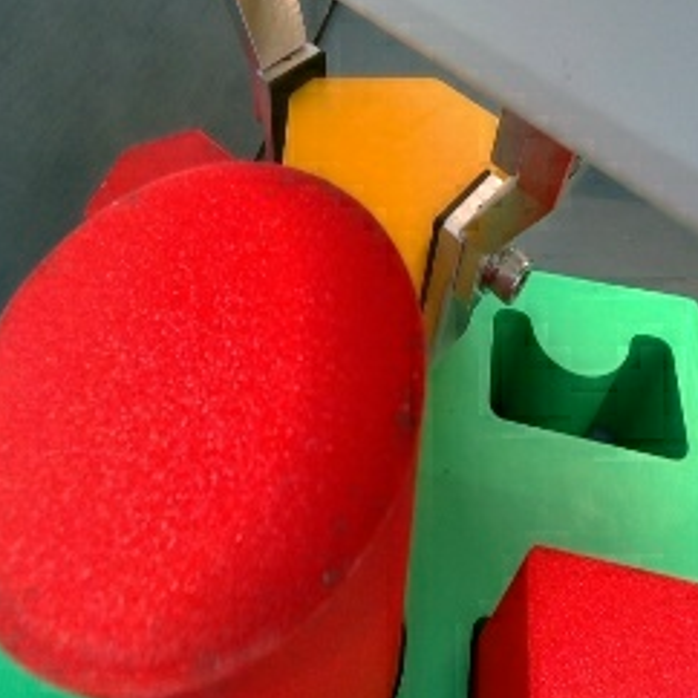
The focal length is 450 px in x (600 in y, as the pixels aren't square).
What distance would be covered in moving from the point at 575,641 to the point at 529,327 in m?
0.111

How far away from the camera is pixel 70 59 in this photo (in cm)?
23.0

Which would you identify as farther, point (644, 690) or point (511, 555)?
point (511, 555)

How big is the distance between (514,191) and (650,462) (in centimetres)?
9.1

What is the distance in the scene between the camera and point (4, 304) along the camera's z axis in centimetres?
18.7

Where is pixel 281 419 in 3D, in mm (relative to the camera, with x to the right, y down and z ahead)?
(-6, 5, 42)

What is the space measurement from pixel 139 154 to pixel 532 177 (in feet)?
0.420

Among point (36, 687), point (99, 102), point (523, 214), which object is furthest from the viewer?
point (99, 102)

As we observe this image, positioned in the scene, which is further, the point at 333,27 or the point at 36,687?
the point at 333,27

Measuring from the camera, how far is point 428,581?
5.24 inches

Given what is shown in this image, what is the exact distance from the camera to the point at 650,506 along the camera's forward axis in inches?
5.50

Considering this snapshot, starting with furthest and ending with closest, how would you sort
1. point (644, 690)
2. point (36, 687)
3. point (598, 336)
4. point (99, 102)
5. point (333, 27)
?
point (333, 27)
point (99, 102)
point (598, 336)
point (36, 687)
point (644, 690)

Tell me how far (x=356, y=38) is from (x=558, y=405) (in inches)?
12.44

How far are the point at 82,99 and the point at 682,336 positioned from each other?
285mm

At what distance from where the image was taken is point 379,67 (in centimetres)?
36.7

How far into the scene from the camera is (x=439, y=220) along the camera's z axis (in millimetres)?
110

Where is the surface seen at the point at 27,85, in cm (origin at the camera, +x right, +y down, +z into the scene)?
(-15.6, -9.6, 21.2)

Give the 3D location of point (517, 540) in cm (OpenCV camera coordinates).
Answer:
(5.1, 4.3, 13.7)

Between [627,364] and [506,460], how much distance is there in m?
0.067

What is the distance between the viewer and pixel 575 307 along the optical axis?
0.580 ft

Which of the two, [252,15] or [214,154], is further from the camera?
[214,154]

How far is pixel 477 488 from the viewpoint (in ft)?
0.476

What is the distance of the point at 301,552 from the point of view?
0.036 metres
